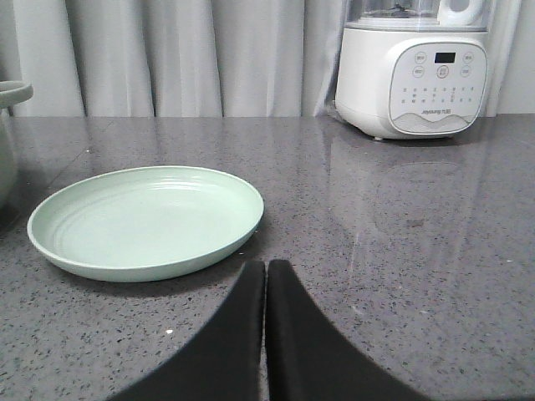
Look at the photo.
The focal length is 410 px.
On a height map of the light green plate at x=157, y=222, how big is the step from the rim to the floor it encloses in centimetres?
Roughly 2.1cm

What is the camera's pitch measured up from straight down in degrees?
Roughly 65 deg

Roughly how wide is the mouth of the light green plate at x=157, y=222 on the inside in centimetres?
Roughly 19.2cm

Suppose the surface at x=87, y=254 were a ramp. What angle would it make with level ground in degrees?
Roughly 4 deg

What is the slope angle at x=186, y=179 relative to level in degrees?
Roughly 29 deg

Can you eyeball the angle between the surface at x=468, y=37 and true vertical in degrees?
Roughly 52 deg

